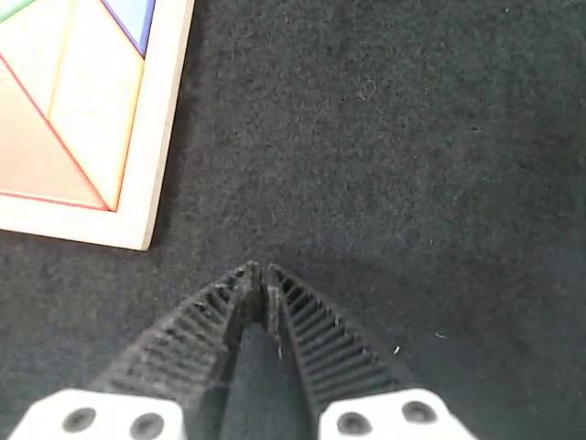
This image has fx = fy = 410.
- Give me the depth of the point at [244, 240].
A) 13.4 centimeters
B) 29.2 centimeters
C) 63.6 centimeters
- A
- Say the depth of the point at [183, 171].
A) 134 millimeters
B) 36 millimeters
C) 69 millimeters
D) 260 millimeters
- A
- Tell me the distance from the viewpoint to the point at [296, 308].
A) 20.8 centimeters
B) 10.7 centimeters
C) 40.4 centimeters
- B
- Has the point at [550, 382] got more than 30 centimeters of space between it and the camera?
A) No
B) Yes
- A
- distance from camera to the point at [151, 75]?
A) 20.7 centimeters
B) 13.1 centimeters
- B
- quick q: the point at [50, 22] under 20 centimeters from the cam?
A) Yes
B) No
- A
